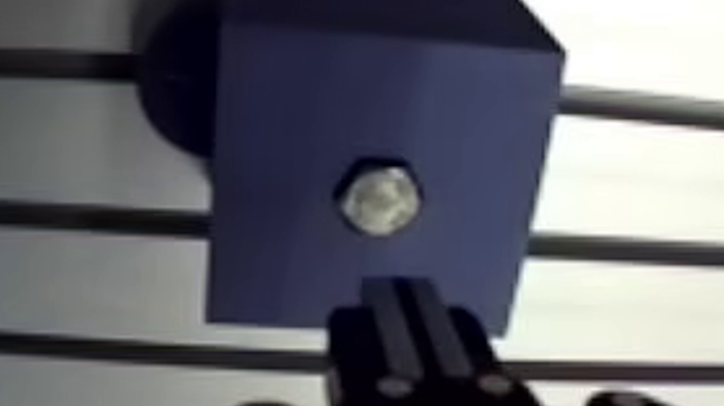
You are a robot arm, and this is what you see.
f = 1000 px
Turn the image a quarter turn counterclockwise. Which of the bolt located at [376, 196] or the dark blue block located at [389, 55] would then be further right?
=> The bolt.
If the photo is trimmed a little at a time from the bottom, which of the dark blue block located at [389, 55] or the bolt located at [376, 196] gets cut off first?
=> The bolt.
